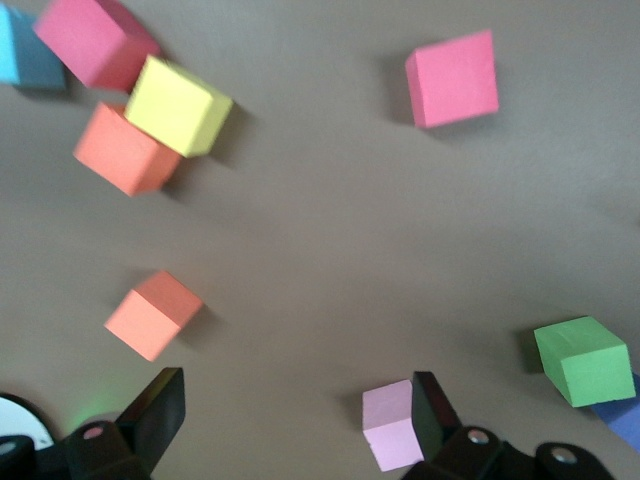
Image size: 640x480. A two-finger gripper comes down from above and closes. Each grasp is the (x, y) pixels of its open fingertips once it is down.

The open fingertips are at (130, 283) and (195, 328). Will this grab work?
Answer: Yes

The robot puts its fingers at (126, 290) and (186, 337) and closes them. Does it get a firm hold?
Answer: Yes

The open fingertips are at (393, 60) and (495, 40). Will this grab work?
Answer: Yes

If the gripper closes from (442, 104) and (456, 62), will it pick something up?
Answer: No

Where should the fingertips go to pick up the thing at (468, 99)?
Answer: [[402, 96], [496, 72]]

